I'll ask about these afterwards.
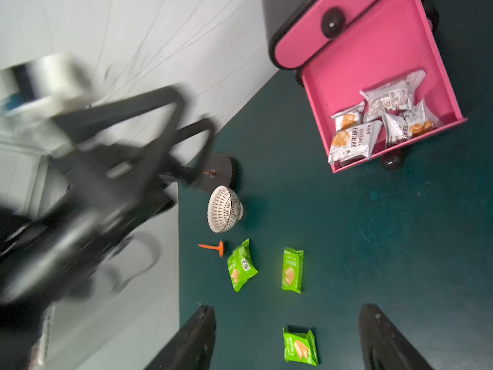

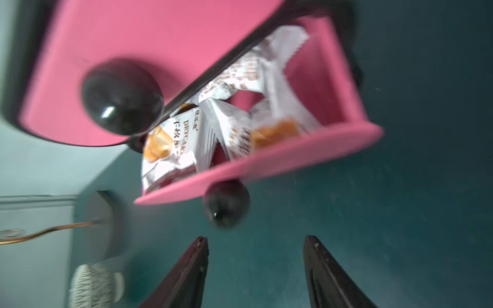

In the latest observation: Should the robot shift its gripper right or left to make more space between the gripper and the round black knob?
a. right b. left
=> a
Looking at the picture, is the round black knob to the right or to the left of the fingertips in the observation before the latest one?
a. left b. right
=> b
